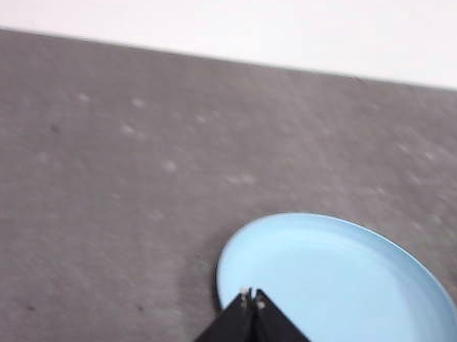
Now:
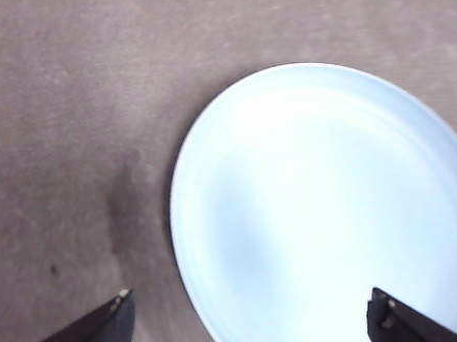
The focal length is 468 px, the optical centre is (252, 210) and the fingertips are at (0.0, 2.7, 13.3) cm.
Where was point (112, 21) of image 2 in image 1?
[191, 195]
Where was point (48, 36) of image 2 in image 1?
[153, 198]
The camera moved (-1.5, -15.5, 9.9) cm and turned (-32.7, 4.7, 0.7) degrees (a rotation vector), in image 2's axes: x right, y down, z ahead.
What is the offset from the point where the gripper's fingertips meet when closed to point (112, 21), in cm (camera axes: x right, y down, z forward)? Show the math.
Same point in image 1: (191, 195)
Lens distortion: small
Without the rotation = (191, 195) rotated by (32.7, -4.7, -0.7) degrees = (131, -114)
Disparity in y = -114 - 21 = -135 px
Pixels from centre = -114 - 210 = -324 px
Depth = (focal length · move down - pixels from centre · move ahead) / disparity = (468 · (-15.5) - (-324) · 9.9) / (-135) = (-7254 - (-3207.6)) / (-135) = -4046.4 / (-135) = 30.0 cm
Right of the camera = (x - centre x) · depth / focal length = (112 - 252) · 30.0 / 468 = -9.0 cm
Down from the camera = (y - centre y) · depth / focal length = (21 - 210) · 30.0 / 468 = -12.1 cm
Offset = (right, down, depth) - fingertips = (-9.0, -12.1, 30.0) - (0.0, 2.7, 13.3) = (-9.0, -14.8, 16.7) cm
Would closing now pinch that exact spot? no
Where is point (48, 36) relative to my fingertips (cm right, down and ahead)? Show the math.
Same point in image 1: (153, 198)
Lens distortion: small
Without the rotation = (153, 198) rotated by (32.7, -4.7, -0.7) degrees = (83, -110)
Disparity in y = -110 - 36 = -146 px
Pixels from centre = -110 - 210 = -320 px
Depth = (focal length · move down - pixels from centre · move ahead) / disparity = (468 · (-15.5) - (-320) · 9.9) / (-146) = (-7254 - (-3168)) / (-146) = -4086 / (-146) = 28.0 cm
Right of the camera ≈ -12.0 cm
Down from the camera ≈ -10.3 cm
Offset = (right, down, depth) - fingertips = (-12.0, -10.3, 28.0) - (0.0, 2.7, 13.3) = (-12.0, -13.0, 14.7) cm
Would closing now pinch that exact spot? no
